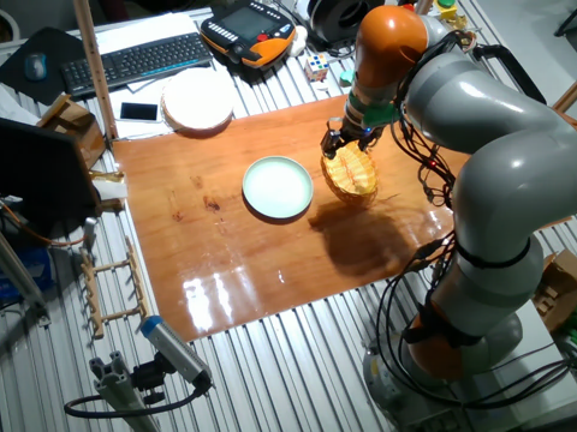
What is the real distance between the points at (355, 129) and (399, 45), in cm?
27.6
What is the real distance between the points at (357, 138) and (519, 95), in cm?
49.2
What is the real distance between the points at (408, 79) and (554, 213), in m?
0.414
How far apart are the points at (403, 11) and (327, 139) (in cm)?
35.7
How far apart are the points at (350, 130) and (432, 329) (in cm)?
48.3
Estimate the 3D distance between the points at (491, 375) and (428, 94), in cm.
50.9
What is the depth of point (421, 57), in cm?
98.1
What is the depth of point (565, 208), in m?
0.711
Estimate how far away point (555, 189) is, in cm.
69.3
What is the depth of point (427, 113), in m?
0.853
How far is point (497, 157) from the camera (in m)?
0.713
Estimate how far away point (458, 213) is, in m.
0.760
